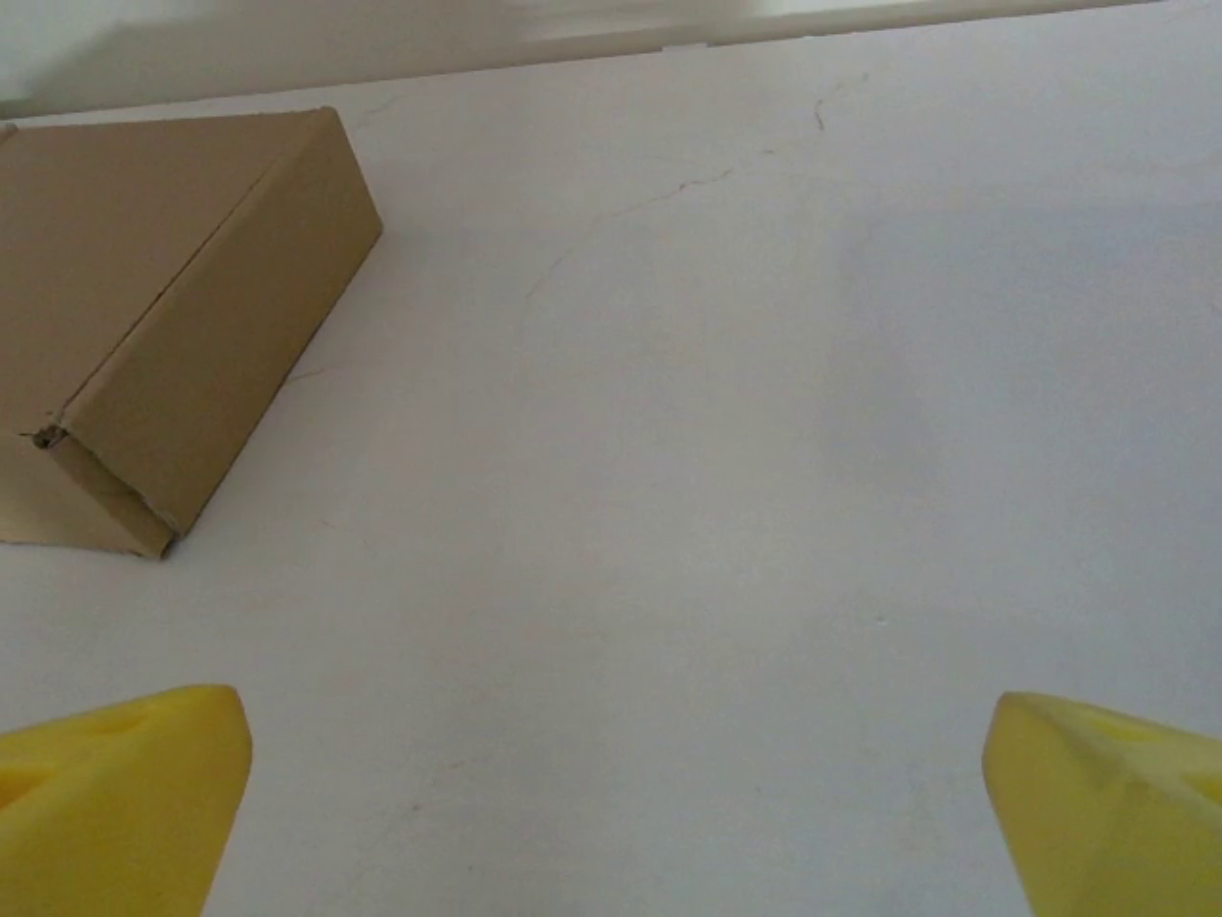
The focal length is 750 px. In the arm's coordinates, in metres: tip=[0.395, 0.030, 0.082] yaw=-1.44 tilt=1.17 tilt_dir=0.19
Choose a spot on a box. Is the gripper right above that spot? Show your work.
Box: pixel (180, 253)
Going straight down, the gripper lands at: (666, 851)
Error right in the picture: about -0.132 m
Error up in the picture: about 0.153 m
Picture right, in the arm's axes = (cos(yaw), sin(yaw)) = (cos(-1.44), sin(-1.44)) = (0.130, -0.991)
Picture up, in the arm's axes = (-sin(yaw), cos(yaw)) = (0.991, 0.130)
Move = error right * picture right + error up * picture up = -0.132 * (0.130, -0.991) + 0.153 * (0.991, 0.130) = (0.134, 0.151) m
Goal = tip + move = (0.395, 0.030) + (0.134, 0.151) = (0.529, 0.181) m
Distance to move = sqrt(0.134^2 + 0.151^2) = 0.202 m
Lined up (within 0.02 m)? 0.202 >= 0.02, so no
